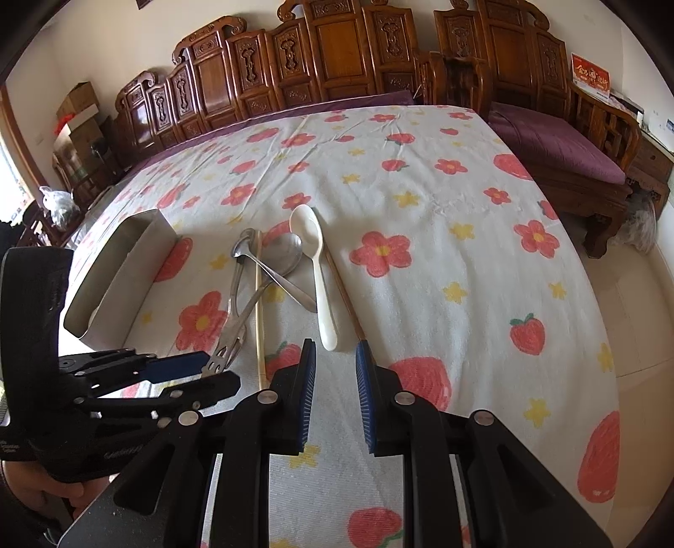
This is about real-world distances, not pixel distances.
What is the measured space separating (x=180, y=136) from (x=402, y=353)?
1739 millimetres

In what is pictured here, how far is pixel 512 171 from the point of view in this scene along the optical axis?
277mm

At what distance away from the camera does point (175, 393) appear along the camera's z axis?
0.369 ft

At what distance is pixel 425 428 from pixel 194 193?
1.581 feet

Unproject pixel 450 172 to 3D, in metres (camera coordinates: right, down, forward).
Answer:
(0.149, -0.145, 0.290)

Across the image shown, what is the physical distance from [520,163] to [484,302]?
277 mm

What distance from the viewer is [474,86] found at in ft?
1.697

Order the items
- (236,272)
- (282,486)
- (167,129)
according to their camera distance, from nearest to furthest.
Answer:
(282,486) → (236,272) → (167,129)

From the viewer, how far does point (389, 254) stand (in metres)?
0.227

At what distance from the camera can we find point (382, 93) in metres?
0.923

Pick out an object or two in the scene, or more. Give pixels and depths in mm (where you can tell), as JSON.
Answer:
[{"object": "fork", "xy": [227, 342], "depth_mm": 196}, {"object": "purple-cushioned bench", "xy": [560, 143]}]

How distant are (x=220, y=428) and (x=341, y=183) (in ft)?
0.989

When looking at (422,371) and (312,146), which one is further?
(312,146)

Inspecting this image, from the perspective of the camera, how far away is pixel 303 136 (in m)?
0.443

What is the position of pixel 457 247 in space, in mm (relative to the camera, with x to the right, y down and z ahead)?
(111, -34, 217)

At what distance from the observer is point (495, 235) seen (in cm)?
21.7

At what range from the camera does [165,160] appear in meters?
0.644

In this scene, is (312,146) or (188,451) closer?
(188,451)
